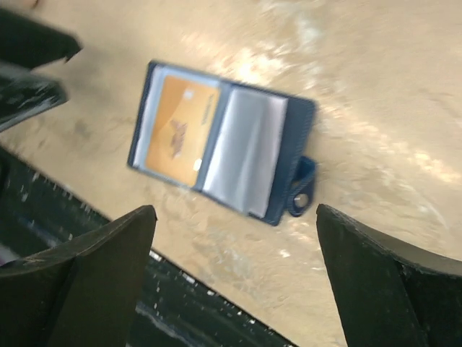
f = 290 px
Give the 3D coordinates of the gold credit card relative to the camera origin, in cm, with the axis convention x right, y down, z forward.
(-4.0, -6.3, 23.9)
